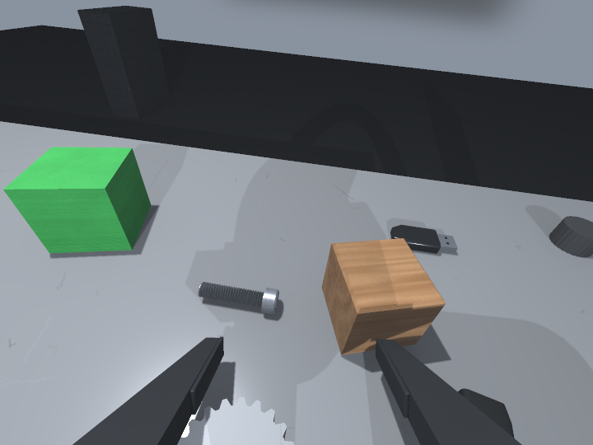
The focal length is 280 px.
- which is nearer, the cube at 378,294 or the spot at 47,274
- the cube at 378,294
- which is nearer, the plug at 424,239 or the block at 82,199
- the block
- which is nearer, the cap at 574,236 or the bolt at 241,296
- the bolt
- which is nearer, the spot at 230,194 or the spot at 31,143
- the spot at 230,194
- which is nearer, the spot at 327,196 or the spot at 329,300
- the spot at 329,300
